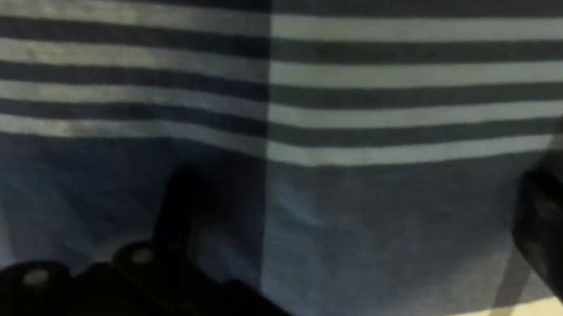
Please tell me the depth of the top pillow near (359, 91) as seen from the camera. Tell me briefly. Somewhere near 13.3 cm.
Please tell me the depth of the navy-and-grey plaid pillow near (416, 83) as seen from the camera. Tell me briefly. Somewhere near 13.4 cm.
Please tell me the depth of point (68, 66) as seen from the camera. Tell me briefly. Somewhere near 13.0 cm.
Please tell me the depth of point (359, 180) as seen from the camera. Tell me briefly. Somewhere near 14.9 cm.
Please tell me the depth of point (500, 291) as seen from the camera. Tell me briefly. Somewhere near 18.6 cm.
